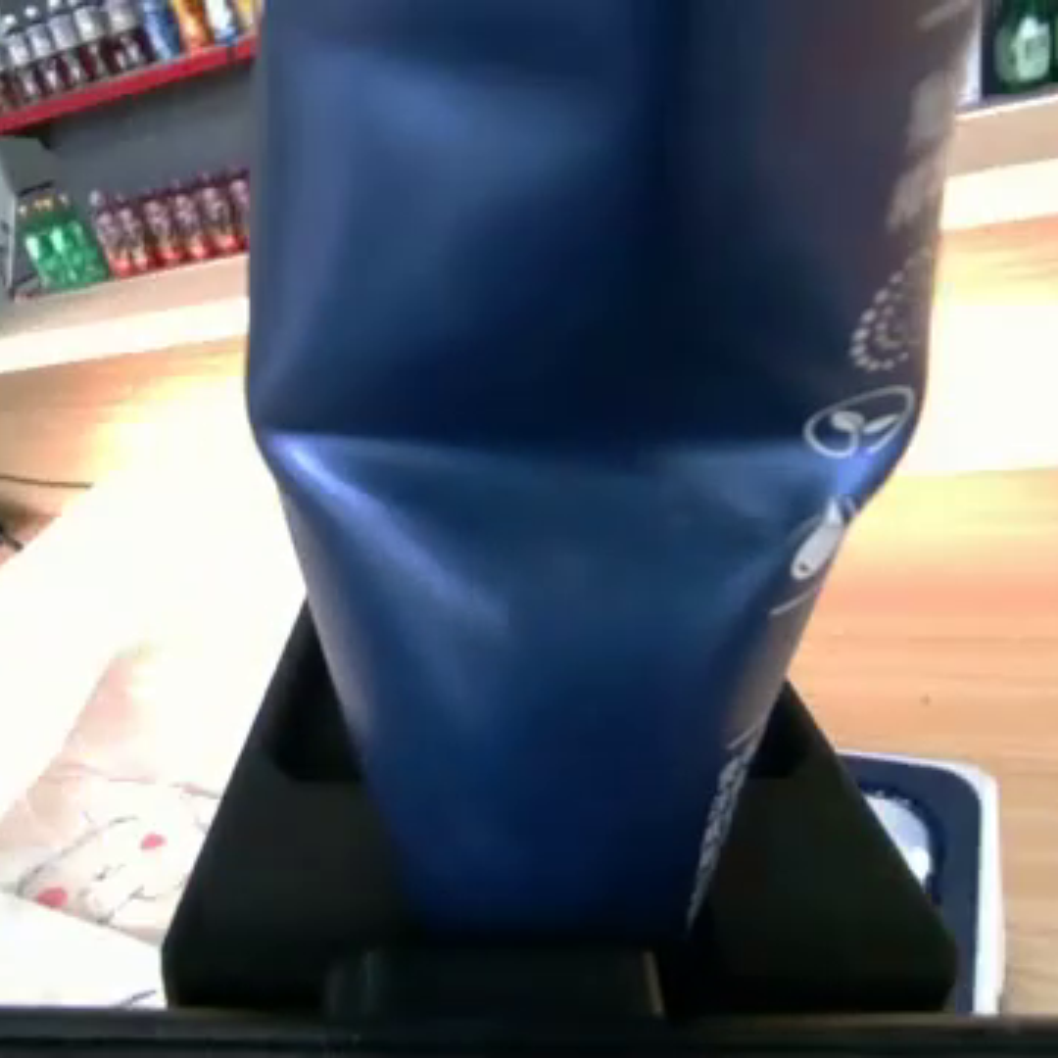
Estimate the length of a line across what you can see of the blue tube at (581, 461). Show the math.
True size ≈ 3.5 cm
Edge pixels: (263, 453), (892, 469)
Apparent size = √((892 − 263)² + (469 − 453)²) = 629 px
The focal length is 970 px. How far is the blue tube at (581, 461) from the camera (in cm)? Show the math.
Distance from the camera = focal length × true size / apparent size = 970 × 3.5 / 629 = 5.4 cm
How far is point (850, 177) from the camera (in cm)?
4.5
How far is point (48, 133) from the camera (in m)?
2.331
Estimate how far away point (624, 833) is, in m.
0.061
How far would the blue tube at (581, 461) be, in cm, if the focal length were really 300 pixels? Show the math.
Distance from the camera = focal length × true size / apparent size = 300 × 3.5 / 629 = 1.7 cm
